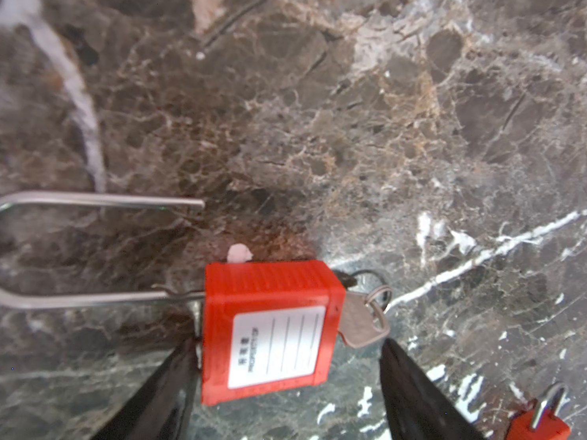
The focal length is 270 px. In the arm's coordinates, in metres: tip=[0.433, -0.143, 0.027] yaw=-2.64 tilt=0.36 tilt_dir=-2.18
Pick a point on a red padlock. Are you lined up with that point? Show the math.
Red padlock: pixel (270, 331)
Going straight down, the gripper lands at: (284, 356)
Gap right in the picture ≈ -0.006 m
Gap up in the picture ≈ 0.015 m
Picture right, in the arm's axes = (cos(yaw), sin(yaw)) = (cos(-2.64), sin(-2.64)) = (-0.877, -0.481)
Picture up, in the arm's axes = (-sin(yaw), cos(yaw)) = (0.481, -0.877)
Move = gap right × picture right + gap up × picture up = -0.006 × (-0.877, -0.481) + 0.015 × (0.481, -0.877) = (0.012, -0.010) m
New position = tip + move = (0.433, -0.143) + (0.012, -0.010) = (0.445, -0.153) m
Length of the move = √(0.012² + (-0.010)²) = 0.016 m
Lined up (within 0.02 m)? 0.016 < 0.02, so yes
